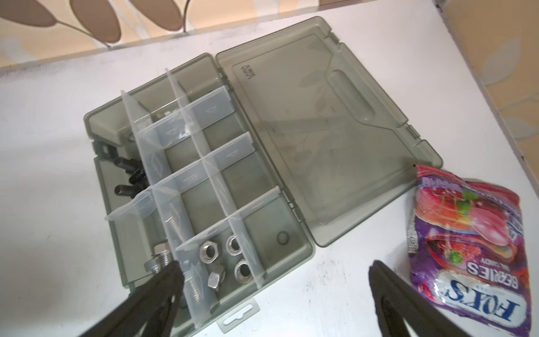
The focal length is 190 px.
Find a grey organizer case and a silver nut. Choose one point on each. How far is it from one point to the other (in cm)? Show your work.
Grey organizer case: pixel (285, 146), depth ≈ 28.2 cm
Silver nut: pixel (216, 279), depth ≈ 21.6 cm
Offset across the image ≈ 16.9 cm
Depth offset = 28.2 − 21.6 = 6.6 cm
Straight-line distance = √(offset across the image² + depth offset²) = √(16.9² + 6.6²) = 18.1 cm
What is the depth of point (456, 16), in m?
0.373
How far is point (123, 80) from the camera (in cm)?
34.0
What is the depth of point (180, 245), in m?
0.210
